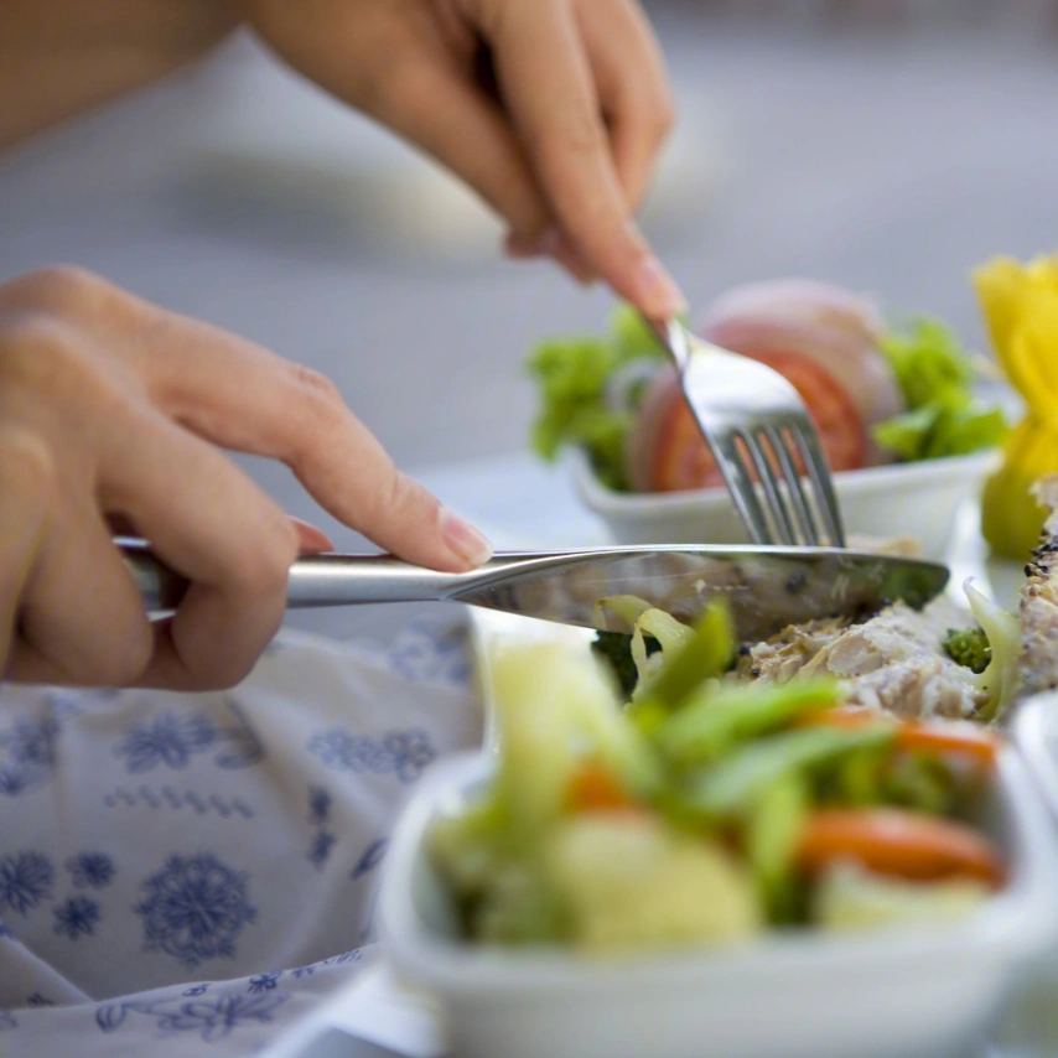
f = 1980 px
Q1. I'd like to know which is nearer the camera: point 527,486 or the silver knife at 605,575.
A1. The silver knife at 605,575

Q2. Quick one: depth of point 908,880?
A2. About 29.4 cm

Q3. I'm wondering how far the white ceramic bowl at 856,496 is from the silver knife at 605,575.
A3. About 17.6 cm

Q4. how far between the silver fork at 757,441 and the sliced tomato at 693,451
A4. About 10.7 cm

